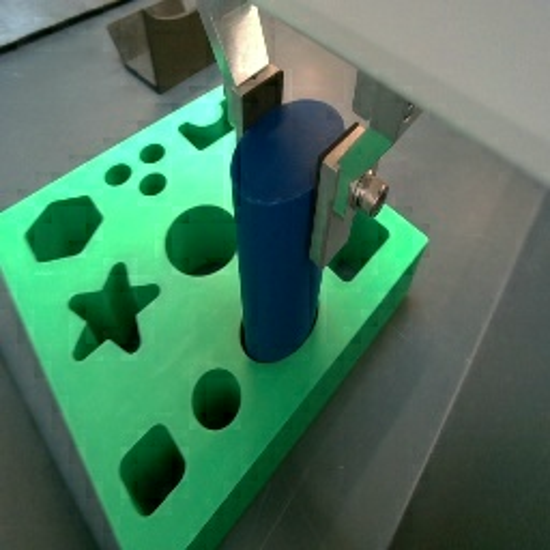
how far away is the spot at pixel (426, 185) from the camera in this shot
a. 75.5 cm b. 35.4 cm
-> b
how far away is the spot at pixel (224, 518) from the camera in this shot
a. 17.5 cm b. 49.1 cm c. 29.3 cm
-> a
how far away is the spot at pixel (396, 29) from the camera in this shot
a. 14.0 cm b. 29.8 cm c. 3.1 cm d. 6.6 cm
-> d
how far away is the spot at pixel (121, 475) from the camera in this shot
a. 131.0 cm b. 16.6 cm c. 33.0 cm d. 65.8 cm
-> b
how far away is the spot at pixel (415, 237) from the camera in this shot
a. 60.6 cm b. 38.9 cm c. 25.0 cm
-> c
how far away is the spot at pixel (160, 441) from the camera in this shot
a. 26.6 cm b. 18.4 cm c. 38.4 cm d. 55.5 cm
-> b
